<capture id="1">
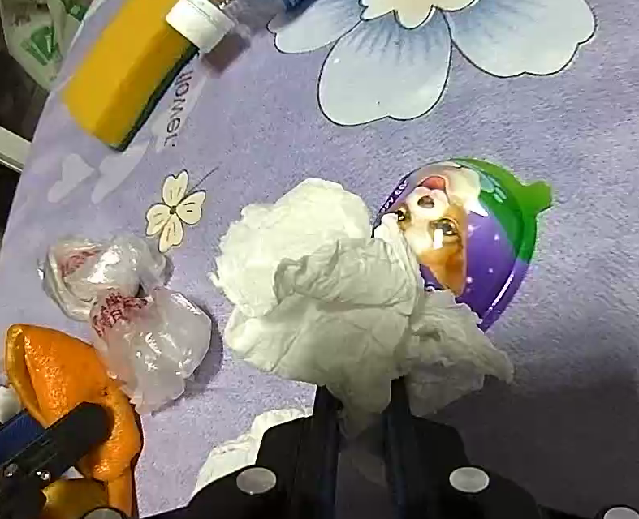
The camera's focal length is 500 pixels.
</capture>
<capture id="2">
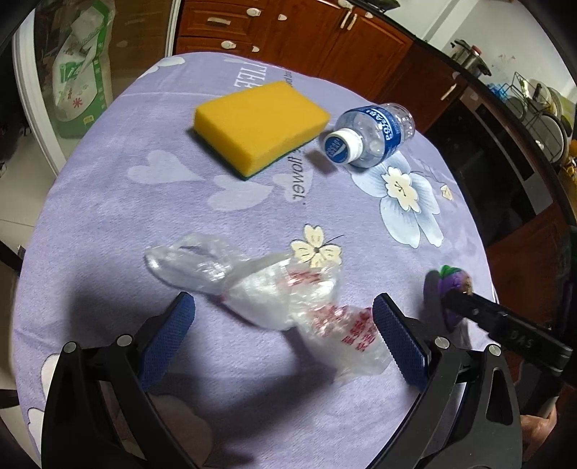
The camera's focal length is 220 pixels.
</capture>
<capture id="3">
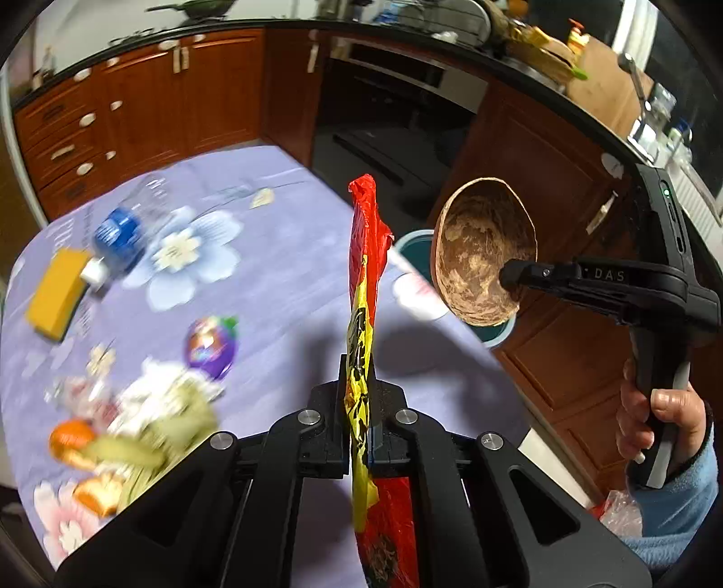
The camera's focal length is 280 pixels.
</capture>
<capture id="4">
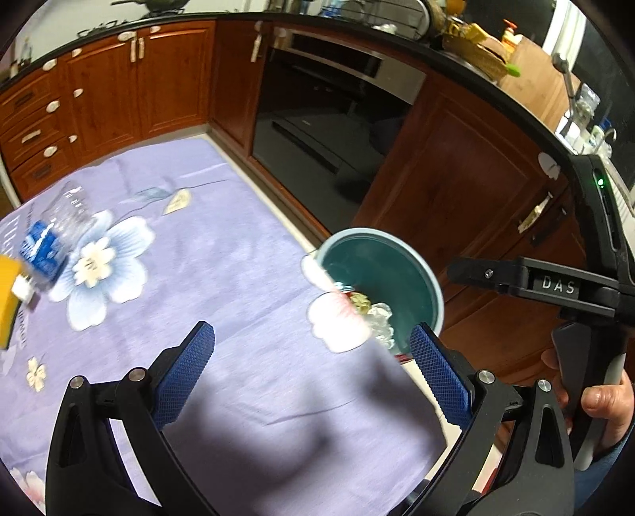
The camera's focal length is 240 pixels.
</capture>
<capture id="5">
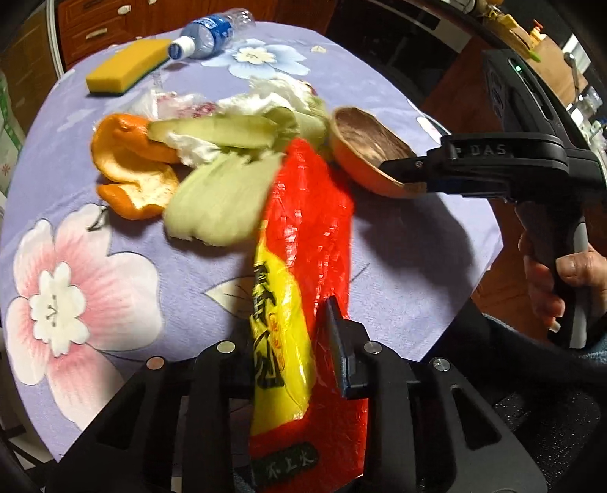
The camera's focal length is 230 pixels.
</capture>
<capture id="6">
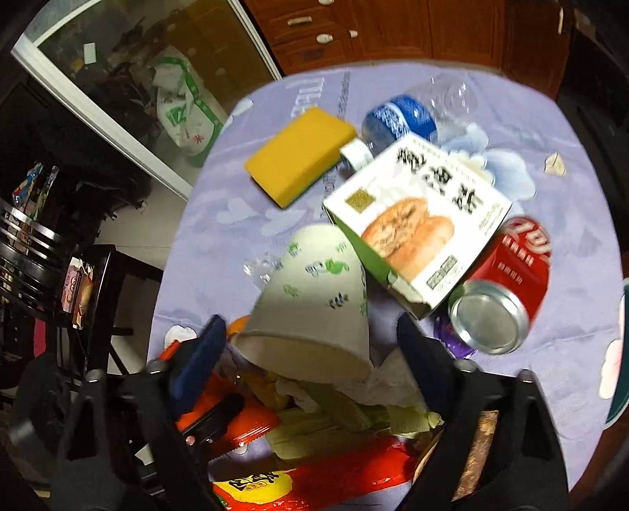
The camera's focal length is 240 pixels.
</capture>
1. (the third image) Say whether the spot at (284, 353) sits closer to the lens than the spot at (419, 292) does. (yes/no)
yes
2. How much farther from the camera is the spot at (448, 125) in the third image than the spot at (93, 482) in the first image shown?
36.4 cm
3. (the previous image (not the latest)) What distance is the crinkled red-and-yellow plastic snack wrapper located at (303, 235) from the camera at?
approx. 11.7 cm
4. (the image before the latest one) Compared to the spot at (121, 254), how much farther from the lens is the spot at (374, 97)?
approx. 15.6 cm
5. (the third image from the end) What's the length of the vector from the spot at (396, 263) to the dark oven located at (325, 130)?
approx. 45.2 cm
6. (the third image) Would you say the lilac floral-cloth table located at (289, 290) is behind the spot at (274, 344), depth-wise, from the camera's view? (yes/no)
yes
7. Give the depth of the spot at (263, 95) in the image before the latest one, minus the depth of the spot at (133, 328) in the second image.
4.1 cm
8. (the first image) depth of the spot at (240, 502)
approx. 7.1 cm
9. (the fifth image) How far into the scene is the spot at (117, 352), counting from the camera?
approx. 9.5 cm
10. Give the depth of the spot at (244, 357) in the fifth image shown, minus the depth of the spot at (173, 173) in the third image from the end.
-23.5 cm
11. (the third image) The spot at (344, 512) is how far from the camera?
approx. 16.7 cm
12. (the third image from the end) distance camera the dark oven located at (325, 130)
approx. 64.9 cm
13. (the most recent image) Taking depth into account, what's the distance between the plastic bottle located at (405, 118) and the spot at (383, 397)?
approx. 21.1 cm
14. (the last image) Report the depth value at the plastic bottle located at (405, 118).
approx. 17.1 cm
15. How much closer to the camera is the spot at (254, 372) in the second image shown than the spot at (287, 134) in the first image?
9.8 cm
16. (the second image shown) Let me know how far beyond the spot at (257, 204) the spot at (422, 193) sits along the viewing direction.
approx. 9.7 cm
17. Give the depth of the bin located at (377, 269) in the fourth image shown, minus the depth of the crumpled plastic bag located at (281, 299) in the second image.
38.1 cm
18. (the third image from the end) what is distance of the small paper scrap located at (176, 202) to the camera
approx. 28.3 cm
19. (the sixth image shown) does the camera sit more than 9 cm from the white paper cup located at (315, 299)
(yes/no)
yes
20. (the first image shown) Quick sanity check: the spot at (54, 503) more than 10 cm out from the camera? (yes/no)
yes
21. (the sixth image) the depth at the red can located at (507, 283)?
approx. 9.4 cm
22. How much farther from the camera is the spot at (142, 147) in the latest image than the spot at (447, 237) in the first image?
32.5 cm
